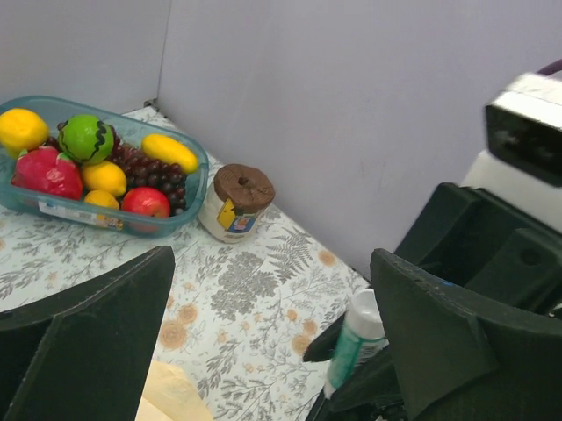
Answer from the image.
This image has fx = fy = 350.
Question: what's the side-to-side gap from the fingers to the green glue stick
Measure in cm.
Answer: 4.1 to the right

